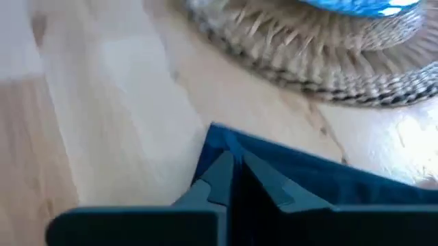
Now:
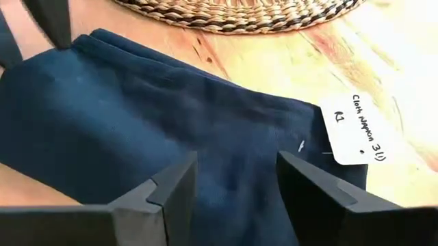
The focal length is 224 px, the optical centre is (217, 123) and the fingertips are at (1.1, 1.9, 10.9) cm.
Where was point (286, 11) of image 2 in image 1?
[392, 87]
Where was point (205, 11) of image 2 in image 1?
[318, 75]
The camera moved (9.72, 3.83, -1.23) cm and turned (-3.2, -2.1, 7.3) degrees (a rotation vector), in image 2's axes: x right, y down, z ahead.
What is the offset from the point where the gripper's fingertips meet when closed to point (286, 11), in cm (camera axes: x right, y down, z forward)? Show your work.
Match in image 1: (392, 87)
Lens distortion: small
Corrected for the turn = (392, 87) rotated by (3.2, 2.1, -7.3) degrees = (401, 49)
Disparity in x = 401 − 286 = 115 px
Pixels from centre = 401 − 217 = 184 px
Depth = (focal length × move right − pixels from centre × move ahead) / disparity = (224 × 9.72 − 184 × (-1.23)) / 115 = (2177.28 − (-226.32)) / 115 = 2403.6 / 115 = 20.9 cm
Right of the camera ≈ 6.6 cm
Down from the camera ≈ -10.5 cm
Offset = (right, down, depth) − fingertips = (6.6, -10.5, 20.9) − (1.1, 1.9, 10.9) = (5.5, -12.4, 10.0) cm
If I closed now, would that point be between the fingertips? no
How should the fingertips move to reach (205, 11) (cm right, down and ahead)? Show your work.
Match in image 1: (318, 75)
Lens distortion: small
Corrected for the turn = (318, 75) rotated by (3.2, 2.1, -7.3) degrees = (322, 47)
Disparity in x = 322 − 205 = 117 px
Pixels from centre = 322 − 217 = 105 px
Depth = (focal length × move right − pixels from centre × move ahead) / disparity = (224 × 9.72 − 105 × (-1.23)) / 117 = (2177.28 − (-129.15)) / 117 = 2306.43 / 117 = 19.7 cm
Right of the camera ≈ -1.0 cm
Down from the camera ≈ -10.0 cm
Offset = (right, down, depth) − fingertips = (-1.0, -10.0, 19.7) − (1.1, 1.9, 10.9) = (-2.1, -11.9, 8.8) cm
If I closed now, would that point be between the fingertips? no
